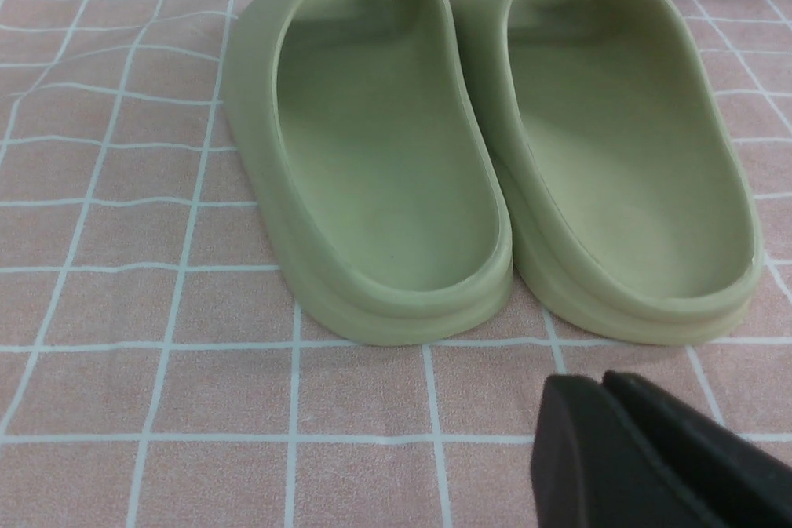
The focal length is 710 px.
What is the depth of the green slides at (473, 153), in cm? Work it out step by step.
True size ≈ 20.1 cm
Opposite edges: (240, 154), (734, 153)
Size in pixels = √((734 − 240)² + (154 − 153)²) = 494 px
Depth = focal length × true size ÷ size in pixels = 710 × 20.1 ÷ 494 = 28.9 cm
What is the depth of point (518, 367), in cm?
25.4
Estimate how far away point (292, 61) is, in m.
0.37
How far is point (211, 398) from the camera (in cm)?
24.6
